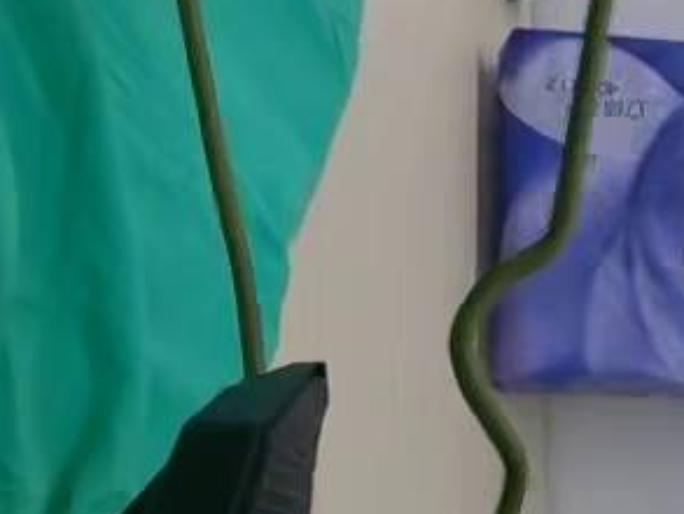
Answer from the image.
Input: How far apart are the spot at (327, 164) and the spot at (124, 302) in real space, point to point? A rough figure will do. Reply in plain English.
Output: Between the spot at (327, 164) and the spot at (124, 302), the distance is 7 inches.
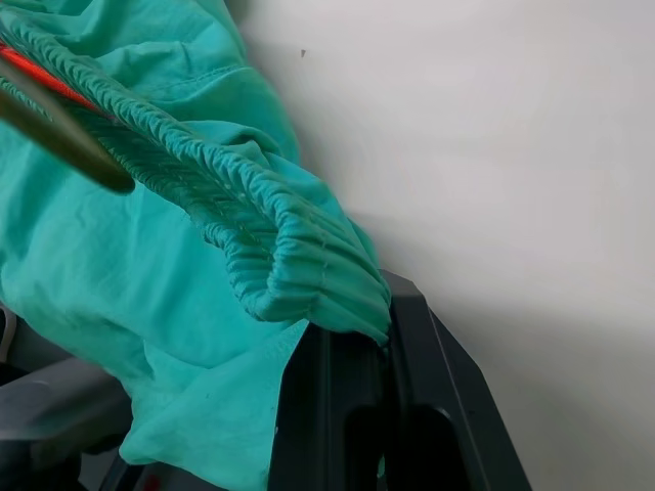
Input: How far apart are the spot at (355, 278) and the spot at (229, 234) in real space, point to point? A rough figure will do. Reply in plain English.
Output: Between the spot at (355, 278) and the spot at (229, 234), the distance is 1 inch.
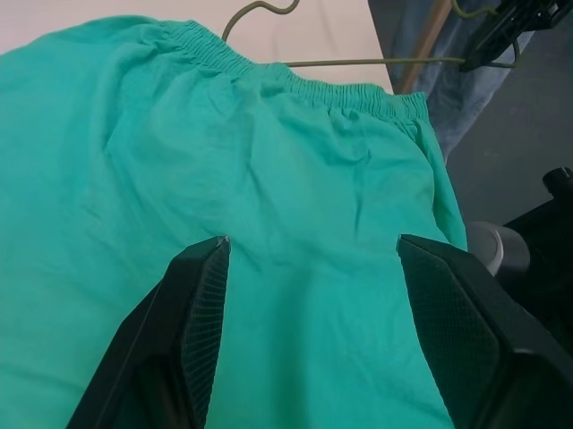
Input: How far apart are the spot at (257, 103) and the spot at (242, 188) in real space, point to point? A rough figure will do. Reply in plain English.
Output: Between the spot at (257, 103) and the spot at (242, 188), the distance is 3 inches.
